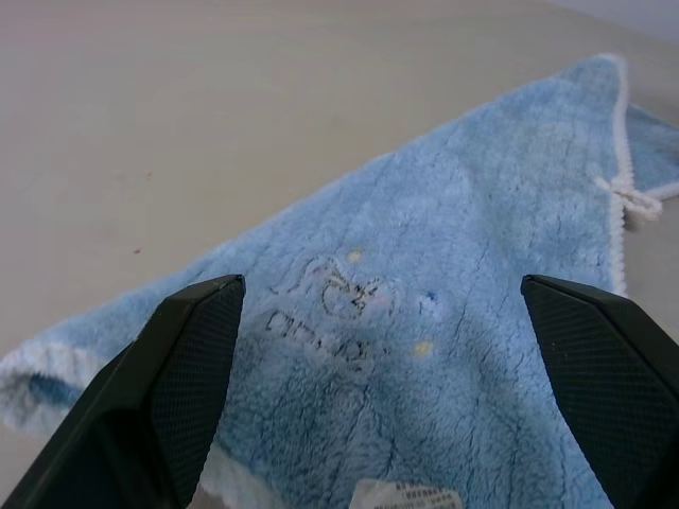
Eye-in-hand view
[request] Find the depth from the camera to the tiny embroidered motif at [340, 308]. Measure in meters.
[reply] 0.142 m
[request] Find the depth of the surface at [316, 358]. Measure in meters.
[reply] 0.126 m
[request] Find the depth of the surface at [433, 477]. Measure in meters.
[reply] 0.110 m
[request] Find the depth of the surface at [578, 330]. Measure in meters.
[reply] 0.081 m
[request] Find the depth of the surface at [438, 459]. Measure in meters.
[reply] 0.114 m
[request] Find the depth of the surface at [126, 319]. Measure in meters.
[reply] 0.107 m
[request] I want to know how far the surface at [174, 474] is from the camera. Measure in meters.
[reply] 0.065 m
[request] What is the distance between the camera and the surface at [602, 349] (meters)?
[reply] 0.073 m
